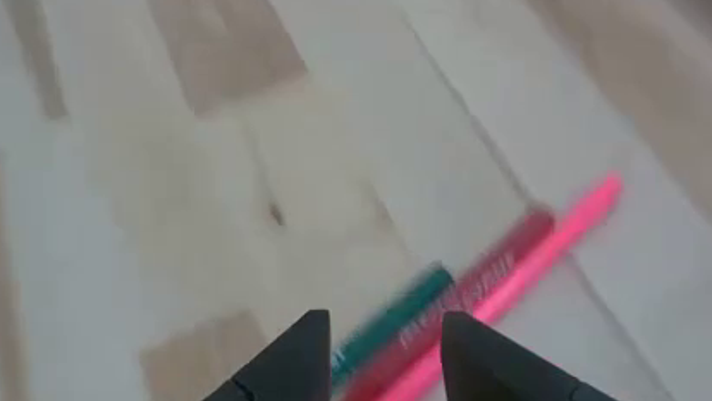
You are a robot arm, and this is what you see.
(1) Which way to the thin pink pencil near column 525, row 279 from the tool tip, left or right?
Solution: Going by the photo, right.
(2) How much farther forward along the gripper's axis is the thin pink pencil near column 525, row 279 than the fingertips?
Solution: Roughly 58 mm ahead of the tips.
